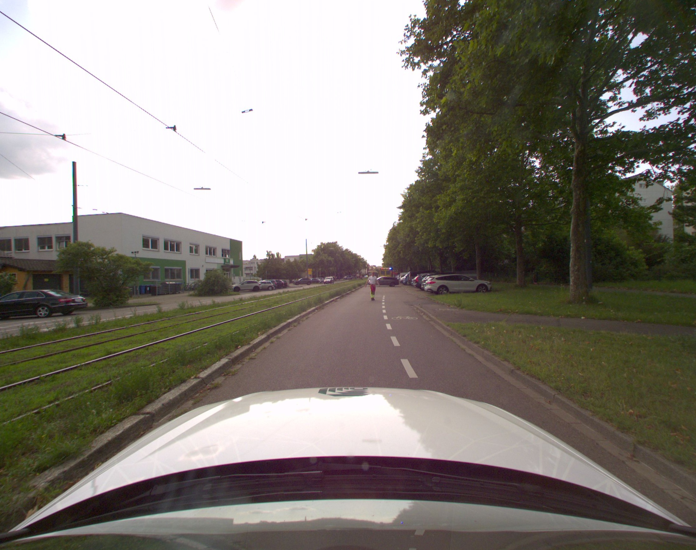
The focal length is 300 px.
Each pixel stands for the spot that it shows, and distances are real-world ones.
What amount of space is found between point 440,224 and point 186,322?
52.8 feet

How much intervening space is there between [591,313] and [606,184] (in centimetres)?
962

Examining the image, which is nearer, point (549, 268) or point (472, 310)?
point (472, 310)

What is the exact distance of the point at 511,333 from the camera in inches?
264

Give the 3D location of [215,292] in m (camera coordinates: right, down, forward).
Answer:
(-14.31, 1.83, 32.11)

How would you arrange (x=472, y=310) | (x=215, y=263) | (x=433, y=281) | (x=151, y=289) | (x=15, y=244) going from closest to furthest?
(x=472, y=310) → (x=433, y=281) → (x=151, y=289) → (x=15, y=244) → (x=215, y=263)

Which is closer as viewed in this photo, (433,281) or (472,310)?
(472,310)

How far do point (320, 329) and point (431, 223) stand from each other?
1684 centimetres

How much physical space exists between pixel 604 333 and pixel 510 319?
281 cm

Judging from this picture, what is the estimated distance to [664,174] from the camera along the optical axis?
12.4 metres

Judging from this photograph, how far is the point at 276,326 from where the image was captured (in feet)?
27.7

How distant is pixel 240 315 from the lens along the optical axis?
1245cm

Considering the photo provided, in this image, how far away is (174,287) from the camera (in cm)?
3524

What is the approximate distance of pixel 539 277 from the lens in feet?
100

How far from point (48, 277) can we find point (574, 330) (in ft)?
121

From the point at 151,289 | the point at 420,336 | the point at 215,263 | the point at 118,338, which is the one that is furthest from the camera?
the point at 215,263

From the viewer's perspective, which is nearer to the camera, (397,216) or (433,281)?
(433,281)

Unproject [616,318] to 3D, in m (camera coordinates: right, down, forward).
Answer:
(7.33, 1.18, 8.50)

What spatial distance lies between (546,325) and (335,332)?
5.10 m

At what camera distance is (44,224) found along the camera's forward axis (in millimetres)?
33959

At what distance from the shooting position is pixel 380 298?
19.5m

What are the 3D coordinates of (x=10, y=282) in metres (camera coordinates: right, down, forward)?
(-22.42, 0.50, 19.31)

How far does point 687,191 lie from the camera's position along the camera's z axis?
13.4 m
